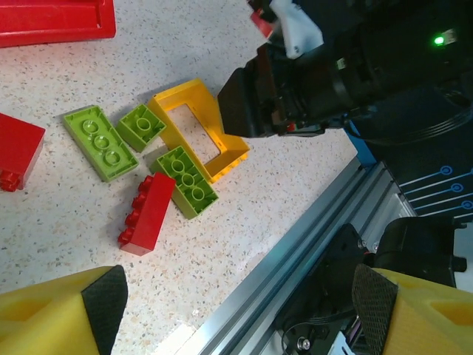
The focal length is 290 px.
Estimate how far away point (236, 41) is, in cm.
43.0
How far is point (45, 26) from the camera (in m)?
0.227
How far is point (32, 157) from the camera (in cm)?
19.4
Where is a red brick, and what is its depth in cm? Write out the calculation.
Pixel: (146, 213)
Endpoints: (132, 253), (163, 174)
Size in the image = √((163 - 132)² + (253 - 174)²) = 85 px
Real size ≈ 6.9 cm
Depth = focal length × real size / size in the image = 290 × 6.9 / 85 = 23.5 cm
